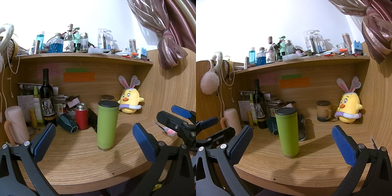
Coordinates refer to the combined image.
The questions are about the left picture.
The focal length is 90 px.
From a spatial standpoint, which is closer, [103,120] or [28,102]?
[103,120]

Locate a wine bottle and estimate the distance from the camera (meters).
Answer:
(47,99), 0.372 meters

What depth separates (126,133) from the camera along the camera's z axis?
1.336 feet

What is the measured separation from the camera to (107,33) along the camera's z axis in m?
0.514

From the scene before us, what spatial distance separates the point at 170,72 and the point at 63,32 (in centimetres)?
70.0

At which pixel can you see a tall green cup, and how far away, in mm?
(106, 125), 269 mm

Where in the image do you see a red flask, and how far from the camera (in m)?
(81, 116), 0.410 m

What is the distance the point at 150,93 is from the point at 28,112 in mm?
738

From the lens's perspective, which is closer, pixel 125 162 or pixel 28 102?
pixel 125 162

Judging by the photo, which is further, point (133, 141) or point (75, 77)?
point (75, 77)

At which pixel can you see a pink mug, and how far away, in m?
[17,126], 0.229 m

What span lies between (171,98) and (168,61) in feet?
0.667

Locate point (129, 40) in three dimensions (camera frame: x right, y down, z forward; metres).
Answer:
(0.243, -0.436, 0.569)

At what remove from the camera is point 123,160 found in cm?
25.2

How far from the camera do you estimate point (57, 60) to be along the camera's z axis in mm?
419

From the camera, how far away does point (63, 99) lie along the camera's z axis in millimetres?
473

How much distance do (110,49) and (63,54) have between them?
363 mm

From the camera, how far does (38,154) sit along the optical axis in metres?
0.058

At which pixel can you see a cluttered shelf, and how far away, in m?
(79, 56), 0.360 m

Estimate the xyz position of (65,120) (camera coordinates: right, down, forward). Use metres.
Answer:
(-0.147, 0.102, 0.398)

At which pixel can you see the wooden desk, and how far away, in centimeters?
(79, 158), 25.9 centimeters

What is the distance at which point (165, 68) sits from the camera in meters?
0.351

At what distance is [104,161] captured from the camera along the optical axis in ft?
0.832
